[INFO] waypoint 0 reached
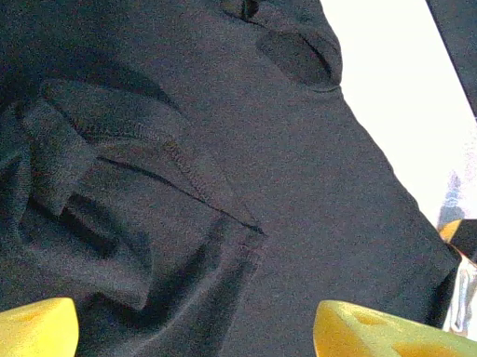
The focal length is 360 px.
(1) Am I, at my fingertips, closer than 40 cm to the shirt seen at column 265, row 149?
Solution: Yes
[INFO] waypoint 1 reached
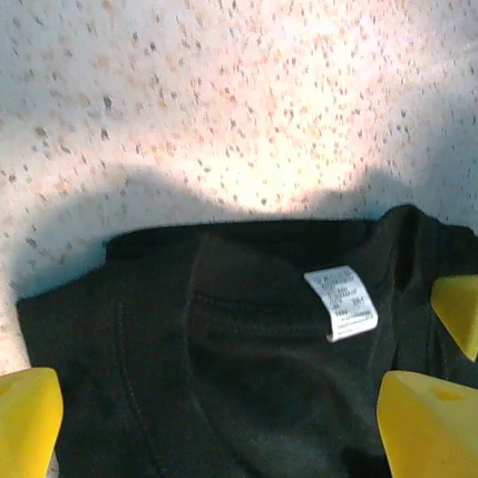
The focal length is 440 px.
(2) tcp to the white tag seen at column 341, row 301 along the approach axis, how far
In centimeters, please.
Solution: 7.0 cm
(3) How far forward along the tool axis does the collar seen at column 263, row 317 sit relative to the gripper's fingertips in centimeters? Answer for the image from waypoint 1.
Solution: 5.6 cm
